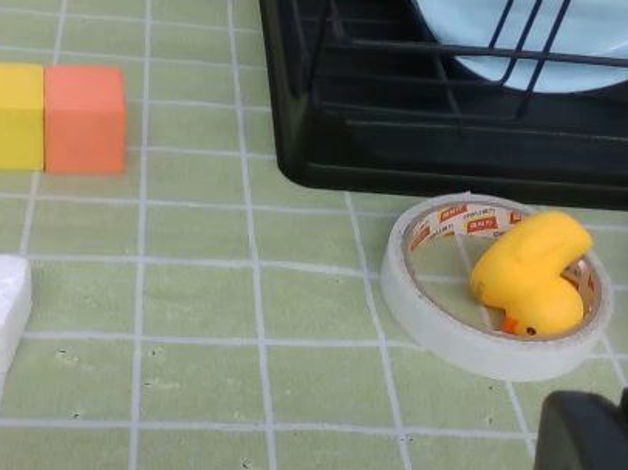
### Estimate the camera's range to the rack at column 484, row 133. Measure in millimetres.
474 millimetres

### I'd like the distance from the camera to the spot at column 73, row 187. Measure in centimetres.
42.3 centimetres

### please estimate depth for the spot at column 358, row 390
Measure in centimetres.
36.0 centimetres

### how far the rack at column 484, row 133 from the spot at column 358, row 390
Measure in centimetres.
17.2 centimetres

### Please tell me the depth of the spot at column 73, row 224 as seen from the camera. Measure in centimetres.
40.4 centimetres

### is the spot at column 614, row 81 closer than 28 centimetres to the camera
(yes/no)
No

